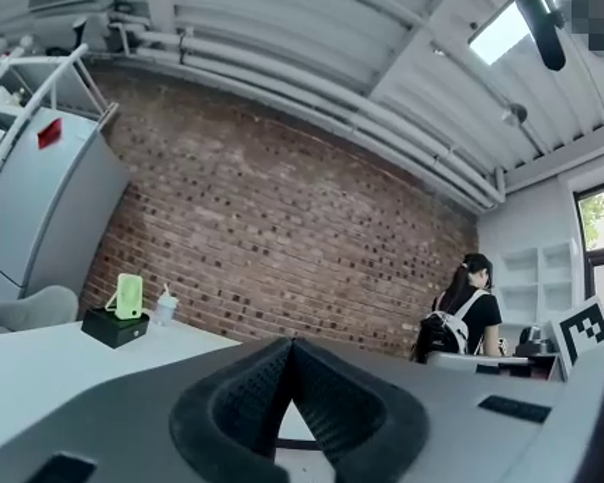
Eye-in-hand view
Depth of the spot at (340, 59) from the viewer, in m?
about 1.401 m
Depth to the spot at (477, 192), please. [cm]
about 186.1 cm
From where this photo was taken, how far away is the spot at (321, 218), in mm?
about 1599 mm
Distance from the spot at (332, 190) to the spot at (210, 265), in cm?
about 108.1 cm
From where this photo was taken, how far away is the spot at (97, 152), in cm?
about 75.9 cm
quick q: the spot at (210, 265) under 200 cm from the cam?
yes
